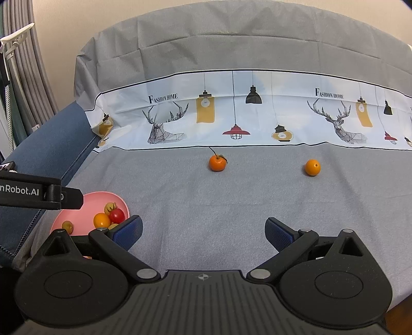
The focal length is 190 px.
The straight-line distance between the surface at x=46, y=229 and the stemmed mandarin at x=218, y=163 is 436 millimetres.
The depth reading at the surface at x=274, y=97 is 605 millimetres.
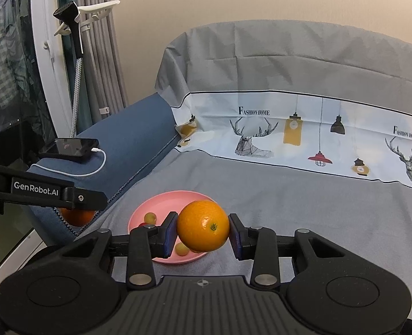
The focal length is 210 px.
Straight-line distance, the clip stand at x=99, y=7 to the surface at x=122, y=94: 572 millimetres.
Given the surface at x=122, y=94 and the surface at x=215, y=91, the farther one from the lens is the surface at x=122, y=94.
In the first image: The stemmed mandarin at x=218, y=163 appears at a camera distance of 437 millimetres.
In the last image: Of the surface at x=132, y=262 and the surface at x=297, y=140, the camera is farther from the surface at x=297, y=140.
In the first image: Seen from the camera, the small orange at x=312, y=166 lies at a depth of 388 millimetres.
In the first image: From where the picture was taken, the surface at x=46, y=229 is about 316 millimetres away.
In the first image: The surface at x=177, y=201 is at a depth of 389 millimetres.
